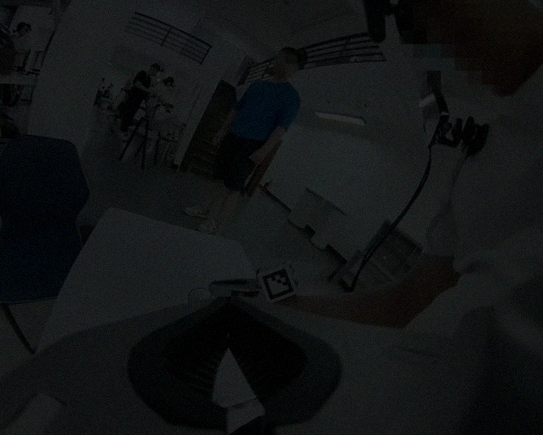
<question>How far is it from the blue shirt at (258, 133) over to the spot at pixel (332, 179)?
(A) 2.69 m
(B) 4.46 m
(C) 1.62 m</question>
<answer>A</answer>
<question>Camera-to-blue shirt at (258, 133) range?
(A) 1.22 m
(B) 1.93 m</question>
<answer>A</answer>
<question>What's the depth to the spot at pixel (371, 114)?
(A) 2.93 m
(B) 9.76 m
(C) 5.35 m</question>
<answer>A</answer>
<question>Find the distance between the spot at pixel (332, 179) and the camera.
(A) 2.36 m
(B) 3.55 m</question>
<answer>B</answer>
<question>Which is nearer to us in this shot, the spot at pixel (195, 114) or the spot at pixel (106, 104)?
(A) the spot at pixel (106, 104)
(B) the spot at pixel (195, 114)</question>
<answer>B</answer>
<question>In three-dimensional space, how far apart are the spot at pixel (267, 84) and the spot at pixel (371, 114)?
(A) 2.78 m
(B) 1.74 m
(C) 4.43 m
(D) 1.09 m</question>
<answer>A</answer>
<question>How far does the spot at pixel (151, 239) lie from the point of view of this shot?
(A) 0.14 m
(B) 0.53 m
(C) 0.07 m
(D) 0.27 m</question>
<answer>B</answer>
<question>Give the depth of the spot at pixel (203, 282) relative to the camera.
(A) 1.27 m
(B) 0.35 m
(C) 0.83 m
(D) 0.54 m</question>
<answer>D</answer>
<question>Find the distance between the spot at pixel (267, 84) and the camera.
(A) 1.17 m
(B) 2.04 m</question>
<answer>A</answer>
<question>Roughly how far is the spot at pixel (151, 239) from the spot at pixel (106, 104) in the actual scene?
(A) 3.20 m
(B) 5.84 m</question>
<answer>B</answer>
